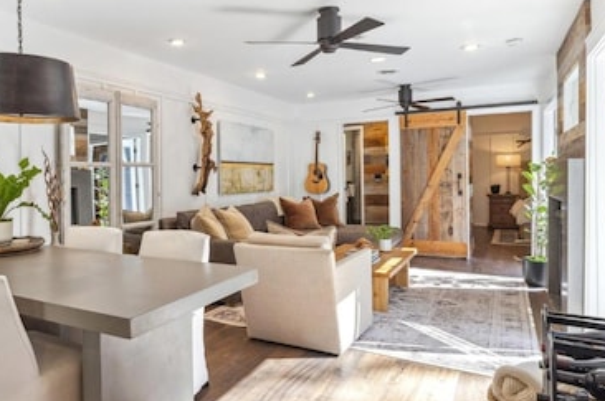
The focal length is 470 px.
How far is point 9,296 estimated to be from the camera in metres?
1.54

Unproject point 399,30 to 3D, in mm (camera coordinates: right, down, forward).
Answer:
(805, -1487, 4233)

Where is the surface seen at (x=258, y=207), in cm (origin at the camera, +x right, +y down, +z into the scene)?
(-63, 8, 645)

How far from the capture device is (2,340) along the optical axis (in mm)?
1581

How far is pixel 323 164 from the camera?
8.22m

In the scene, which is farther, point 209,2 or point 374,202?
point 374,202

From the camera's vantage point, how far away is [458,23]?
13.7 feet

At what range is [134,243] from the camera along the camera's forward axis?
13.9 feet

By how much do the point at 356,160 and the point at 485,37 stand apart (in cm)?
389

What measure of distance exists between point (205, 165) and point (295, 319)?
2.72 m

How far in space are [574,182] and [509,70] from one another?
282 centimetres

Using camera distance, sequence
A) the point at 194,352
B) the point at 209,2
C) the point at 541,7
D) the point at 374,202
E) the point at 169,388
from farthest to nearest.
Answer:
the point at 374,202 > the point at 541,7 > the point at 209,2 > the point at 194,352 > the point at 169,388

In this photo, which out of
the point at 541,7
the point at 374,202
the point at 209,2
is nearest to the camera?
the point at 209,2

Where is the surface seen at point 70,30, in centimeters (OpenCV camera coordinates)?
(-197, -145, 370)

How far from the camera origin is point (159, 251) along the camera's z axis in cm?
283

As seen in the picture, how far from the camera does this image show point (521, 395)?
7.10 ft

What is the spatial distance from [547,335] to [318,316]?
1.93 metres

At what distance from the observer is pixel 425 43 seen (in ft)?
15.6

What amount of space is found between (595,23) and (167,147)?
3817 mm

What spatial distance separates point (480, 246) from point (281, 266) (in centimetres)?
613

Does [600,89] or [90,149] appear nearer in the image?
[600,89]

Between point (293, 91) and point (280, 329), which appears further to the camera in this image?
point (293, 91)

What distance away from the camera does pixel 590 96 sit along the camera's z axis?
348cm
